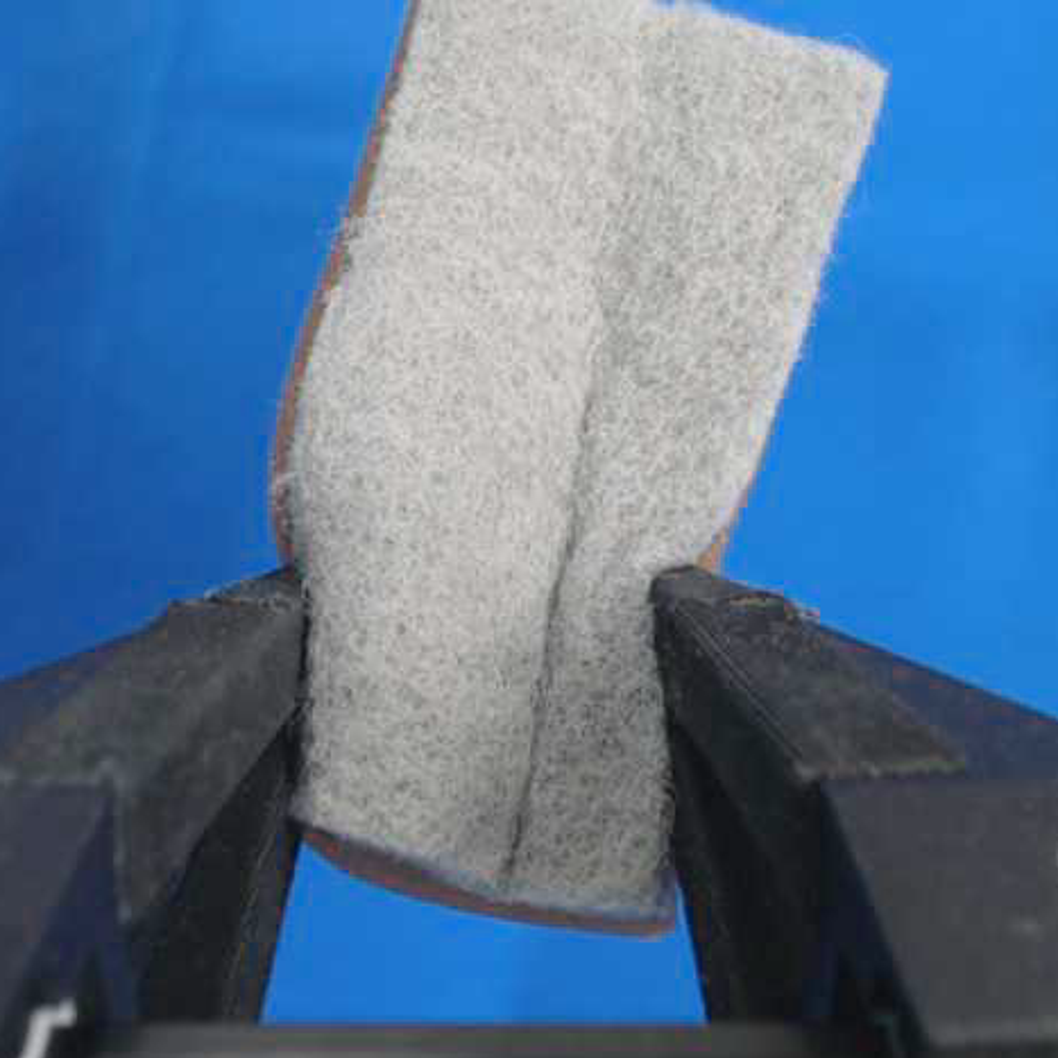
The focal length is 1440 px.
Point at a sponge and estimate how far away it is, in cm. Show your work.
Position in the image: (547, 356)
Edges: (295, 380), (743, 493)
Apparent size = √((743 − 295)² + (493 − 380)²) = 462 px
Real size ≈ 4.9 cm
Distance = focal length × real size ÷ apparent size = 1440 × 4.9 ÷ 462 = 15.3 cm
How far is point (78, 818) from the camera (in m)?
0.088
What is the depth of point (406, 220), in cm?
14.9
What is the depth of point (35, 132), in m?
0.305
